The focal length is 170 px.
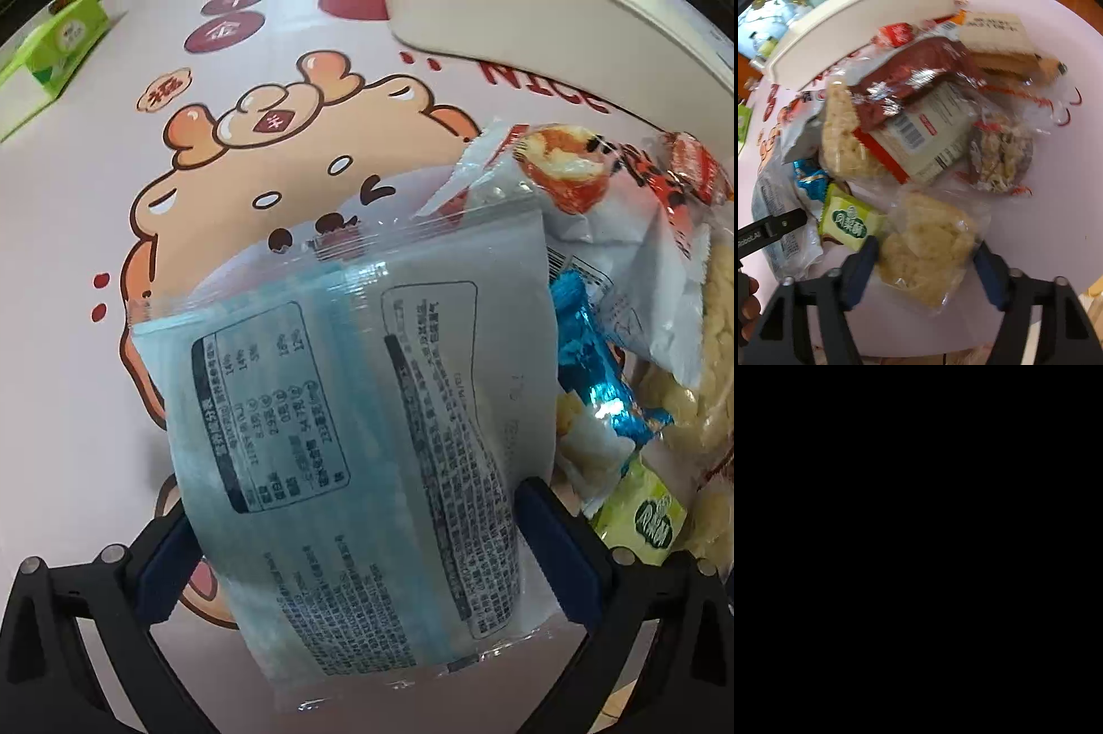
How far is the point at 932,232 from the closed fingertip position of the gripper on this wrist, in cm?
3.4

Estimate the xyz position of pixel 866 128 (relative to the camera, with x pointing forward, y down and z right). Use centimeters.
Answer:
(8.8, -3.0, -3.0)

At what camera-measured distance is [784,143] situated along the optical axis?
0.354 ft

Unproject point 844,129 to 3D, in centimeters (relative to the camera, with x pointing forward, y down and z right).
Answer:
(10.6, -3.7, -5.2)

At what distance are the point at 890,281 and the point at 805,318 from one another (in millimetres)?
62

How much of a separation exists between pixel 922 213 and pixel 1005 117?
0.080 metres

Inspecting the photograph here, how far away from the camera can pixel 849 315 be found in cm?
13.0

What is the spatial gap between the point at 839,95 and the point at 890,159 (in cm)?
6.5

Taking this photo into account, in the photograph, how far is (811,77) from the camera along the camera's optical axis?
0.190 meters

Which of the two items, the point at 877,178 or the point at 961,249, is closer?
the point at 961,249

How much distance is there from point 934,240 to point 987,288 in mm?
42

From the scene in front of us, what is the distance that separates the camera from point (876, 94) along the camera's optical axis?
0.083 metres

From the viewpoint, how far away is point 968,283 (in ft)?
0.370

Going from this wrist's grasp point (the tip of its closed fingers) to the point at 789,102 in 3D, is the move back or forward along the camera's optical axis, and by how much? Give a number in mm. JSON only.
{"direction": "forward", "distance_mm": 83}

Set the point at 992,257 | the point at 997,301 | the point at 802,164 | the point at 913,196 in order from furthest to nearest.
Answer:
the point at 802,164 → the point at 913,196 → the point at 992,257 → the point at 997,301

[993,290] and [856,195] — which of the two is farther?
[856,195]

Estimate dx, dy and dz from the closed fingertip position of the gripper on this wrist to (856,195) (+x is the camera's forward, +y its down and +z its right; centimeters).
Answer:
(1.8, -3.4, -6.0)

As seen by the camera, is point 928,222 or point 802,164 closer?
point 928,222

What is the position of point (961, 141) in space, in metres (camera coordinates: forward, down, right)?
(0.105, -0.026, 0.026)

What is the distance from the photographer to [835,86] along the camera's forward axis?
0.101 m

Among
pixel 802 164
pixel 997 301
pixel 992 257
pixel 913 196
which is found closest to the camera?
pixel 997 301

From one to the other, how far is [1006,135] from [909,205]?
0.241 feet

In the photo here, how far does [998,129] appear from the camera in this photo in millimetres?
92

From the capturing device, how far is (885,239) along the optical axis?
4.17 inches

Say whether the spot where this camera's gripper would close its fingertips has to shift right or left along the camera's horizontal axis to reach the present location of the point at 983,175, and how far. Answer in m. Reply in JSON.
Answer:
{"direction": "right", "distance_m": 0.037}

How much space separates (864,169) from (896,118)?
0.040m

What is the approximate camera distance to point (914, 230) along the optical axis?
9.9 cm
